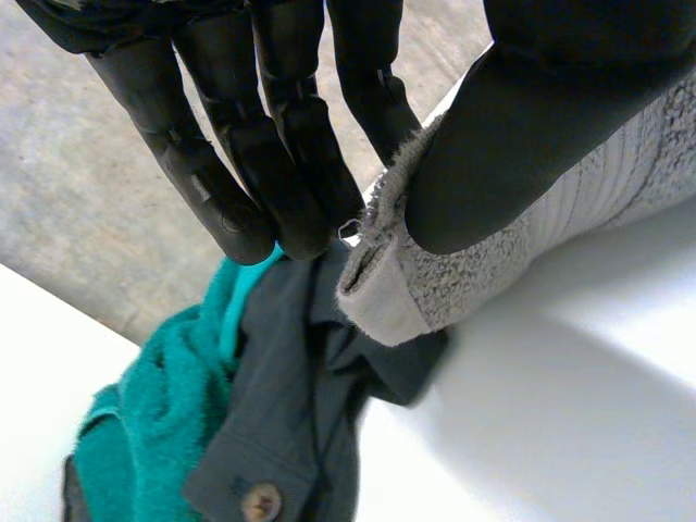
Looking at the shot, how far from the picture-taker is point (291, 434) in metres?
0.221

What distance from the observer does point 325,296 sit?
284 millimetres

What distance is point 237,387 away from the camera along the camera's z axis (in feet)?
0.934

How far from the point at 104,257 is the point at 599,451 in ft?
1.845

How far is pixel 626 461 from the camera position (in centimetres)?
14.3

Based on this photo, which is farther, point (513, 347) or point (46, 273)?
point (46, 273)

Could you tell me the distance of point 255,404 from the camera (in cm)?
22.9

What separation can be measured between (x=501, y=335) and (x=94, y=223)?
1.668 ft

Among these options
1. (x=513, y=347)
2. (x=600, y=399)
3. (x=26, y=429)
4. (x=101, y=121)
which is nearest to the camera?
(x=600, y=399)

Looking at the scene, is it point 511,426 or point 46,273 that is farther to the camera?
point 46,273

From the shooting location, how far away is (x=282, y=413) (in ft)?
0.744

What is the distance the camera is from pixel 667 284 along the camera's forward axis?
171 mm

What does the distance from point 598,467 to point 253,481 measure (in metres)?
0.149

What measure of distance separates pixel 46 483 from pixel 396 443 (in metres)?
0.341

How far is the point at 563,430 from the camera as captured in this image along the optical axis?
166 millimetres

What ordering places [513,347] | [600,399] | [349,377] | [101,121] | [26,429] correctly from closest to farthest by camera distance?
[600,399] → [513,347] → [349,377] → [26,429] → [101,121]

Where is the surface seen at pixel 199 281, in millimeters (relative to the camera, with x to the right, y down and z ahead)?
(-201, 22, 575)

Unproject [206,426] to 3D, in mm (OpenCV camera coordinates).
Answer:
(-92, 104, 273)

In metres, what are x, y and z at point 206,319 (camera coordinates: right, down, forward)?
(-0.111, 0.042, 0.332)

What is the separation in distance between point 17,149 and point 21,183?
1.52 inches

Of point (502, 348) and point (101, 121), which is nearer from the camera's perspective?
point (502, 348)

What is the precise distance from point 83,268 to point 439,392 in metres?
0.497

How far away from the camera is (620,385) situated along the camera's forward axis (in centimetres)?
16.0
